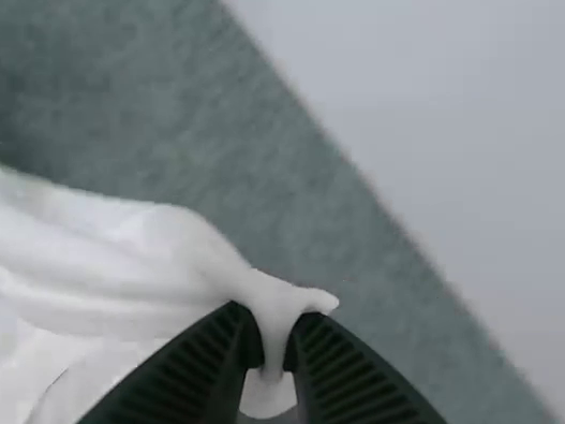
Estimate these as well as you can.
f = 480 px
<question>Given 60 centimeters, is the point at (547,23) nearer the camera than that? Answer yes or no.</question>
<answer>yes</answer>
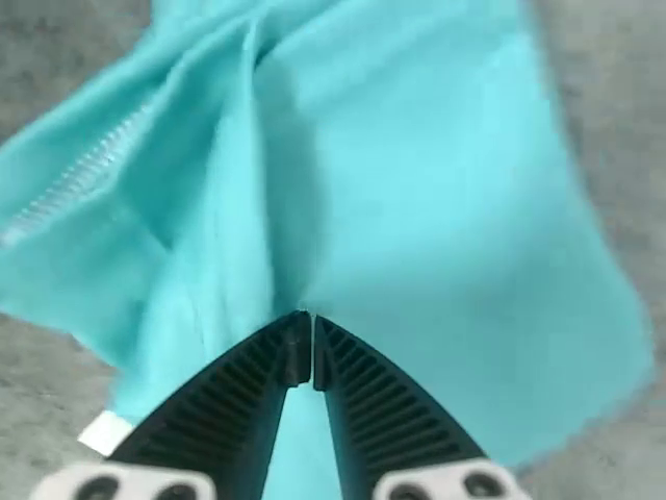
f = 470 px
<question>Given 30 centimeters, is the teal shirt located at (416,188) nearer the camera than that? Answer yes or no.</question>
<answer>yes</answer>
